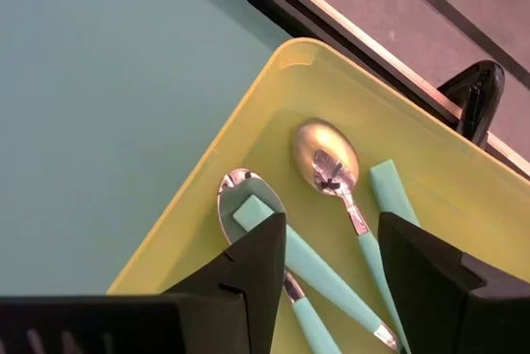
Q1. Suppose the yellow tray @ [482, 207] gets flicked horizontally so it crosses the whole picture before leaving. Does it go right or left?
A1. Left

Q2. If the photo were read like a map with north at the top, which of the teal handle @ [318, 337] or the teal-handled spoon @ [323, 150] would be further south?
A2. The teal handle

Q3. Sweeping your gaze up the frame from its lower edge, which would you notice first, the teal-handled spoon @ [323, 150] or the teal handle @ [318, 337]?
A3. The teal handle

